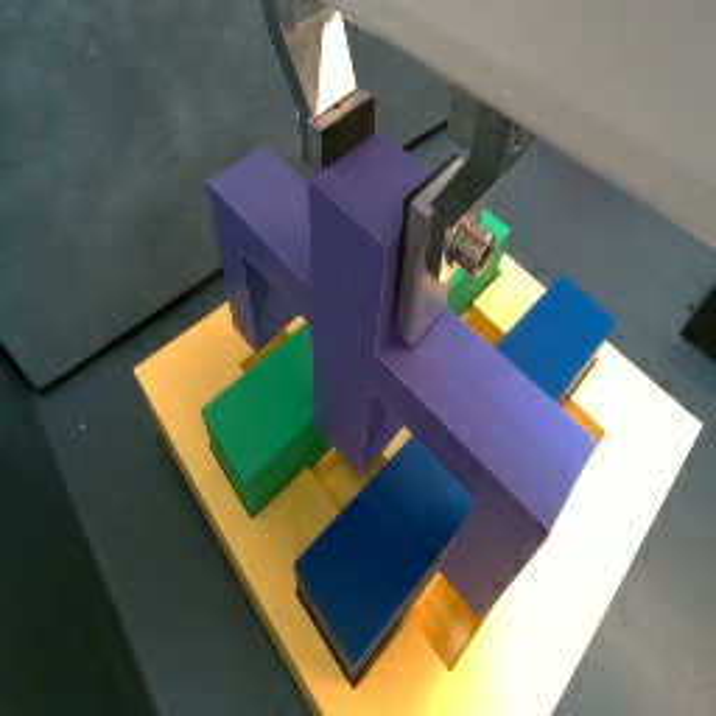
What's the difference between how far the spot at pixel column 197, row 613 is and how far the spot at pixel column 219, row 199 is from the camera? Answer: Approx. 61 mm
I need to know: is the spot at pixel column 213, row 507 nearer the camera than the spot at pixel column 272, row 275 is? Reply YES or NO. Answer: NO
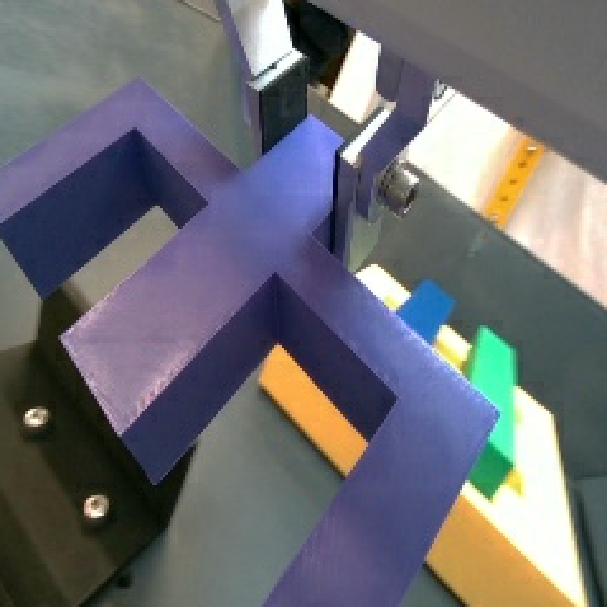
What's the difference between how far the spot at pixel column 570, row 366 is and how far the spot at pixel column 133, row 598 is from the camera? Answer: Approx. 304 mm
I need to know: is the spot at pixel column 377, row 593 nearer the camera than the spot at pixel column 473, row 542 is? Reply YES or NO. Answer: YES
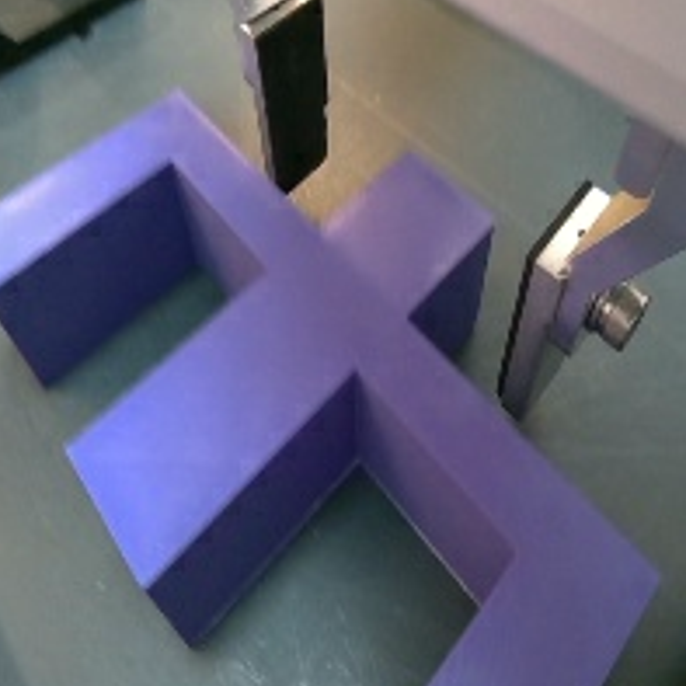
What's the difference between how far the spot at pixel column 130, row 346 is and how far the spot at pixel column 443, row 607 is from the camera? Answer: Approx. 39 mm
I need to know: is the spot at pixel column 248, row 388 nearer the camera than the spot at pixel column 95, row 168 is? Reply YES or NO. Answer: YES
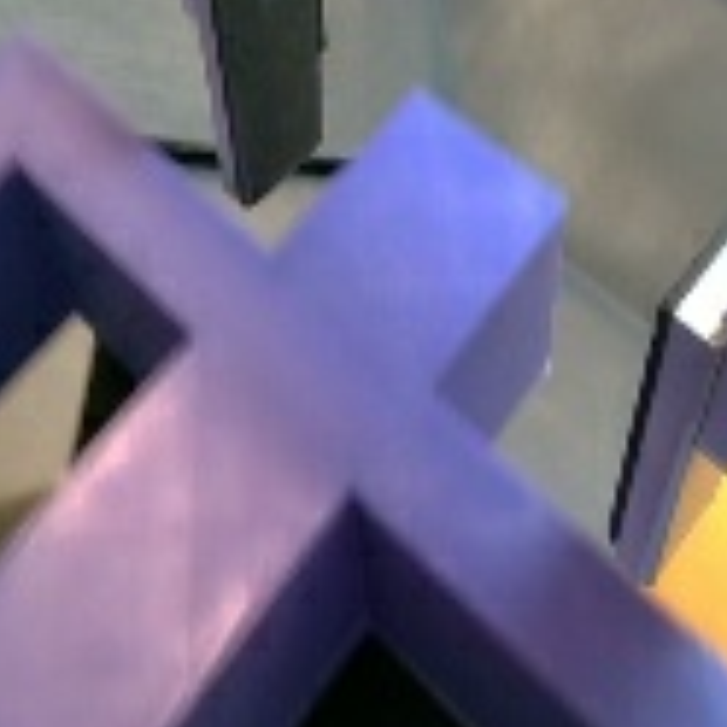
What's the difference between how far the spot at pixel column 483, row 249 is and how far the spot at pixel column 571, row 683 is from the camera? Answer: Approx. 31 mm
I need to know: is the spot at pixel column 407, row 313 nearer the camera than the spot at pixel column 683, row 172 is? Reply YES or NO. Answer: YES
